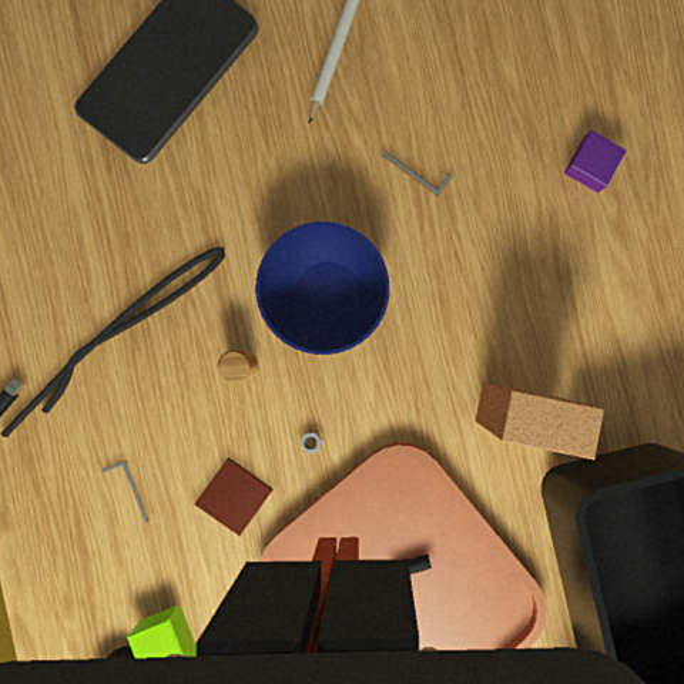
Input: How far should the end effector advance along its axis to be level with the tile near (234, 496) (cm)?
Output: 28.9 cm
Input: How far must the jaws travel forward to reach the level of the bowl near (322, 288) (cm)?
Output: 29.0 cm
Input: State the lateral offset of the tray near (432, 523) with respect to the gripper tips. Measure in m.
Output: right 0.056 m
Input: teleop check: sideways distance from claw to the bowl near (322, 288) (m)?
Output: left 0.036 m
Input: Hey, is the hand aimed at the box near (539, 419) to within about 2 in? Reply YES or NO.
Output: NO
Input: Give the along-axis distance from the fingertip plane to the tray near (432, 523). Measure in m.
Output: 0.290 m
